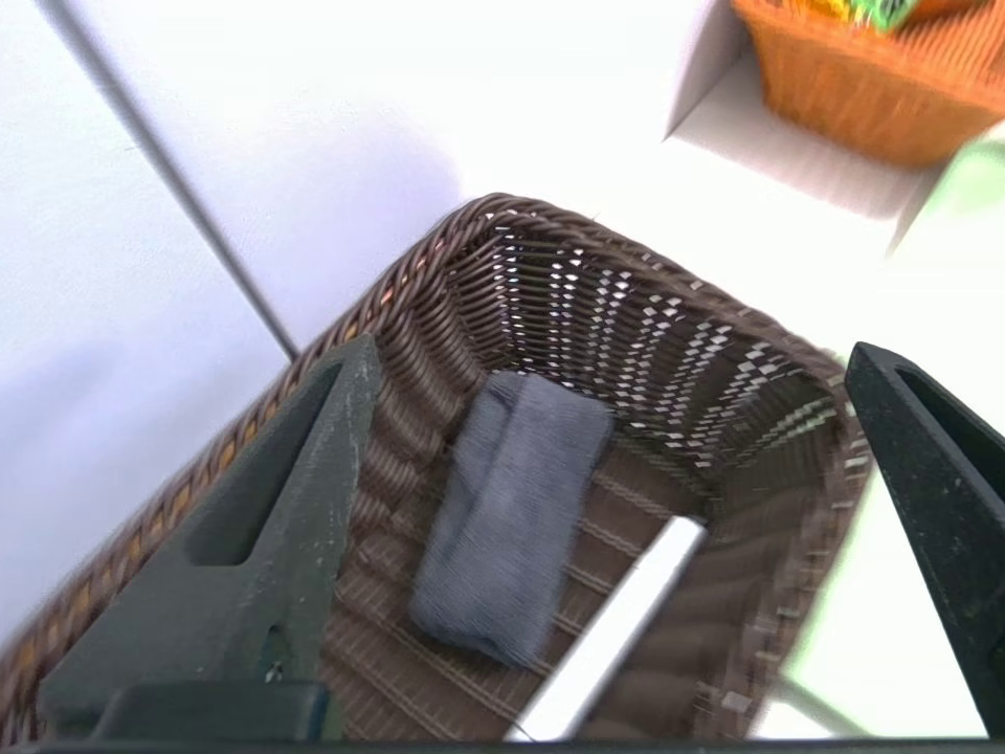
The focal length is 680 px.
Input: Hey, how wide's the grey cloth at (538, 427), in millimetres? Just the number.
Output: 55
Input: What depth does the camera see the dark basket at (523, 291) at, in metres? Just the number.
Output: 0.315
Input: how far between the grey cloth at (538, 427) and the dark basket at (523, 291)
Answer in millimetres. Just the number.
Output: 70
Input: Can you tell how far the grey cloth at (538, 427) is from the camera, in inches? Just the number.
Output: 11.1
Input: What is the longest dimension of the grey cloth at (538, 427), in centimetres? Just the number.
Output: 11.1
